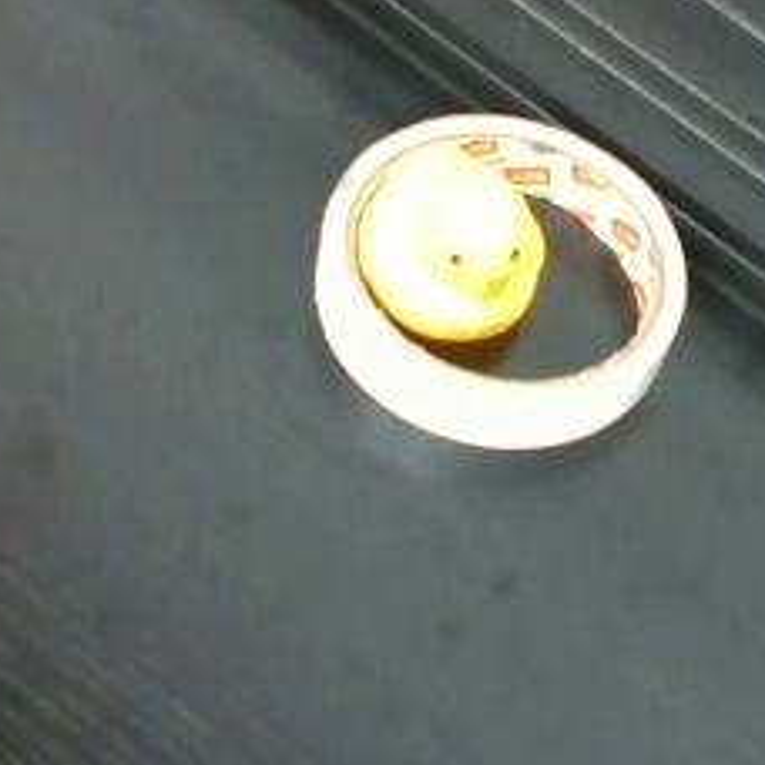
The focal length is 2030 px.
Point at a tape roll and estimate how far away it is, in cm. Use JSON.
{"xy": [498, 414], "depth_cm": 48.9}
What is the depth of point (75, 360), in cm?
48.2
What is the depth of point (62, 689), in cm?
43.6
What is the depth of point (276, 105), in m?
0.540
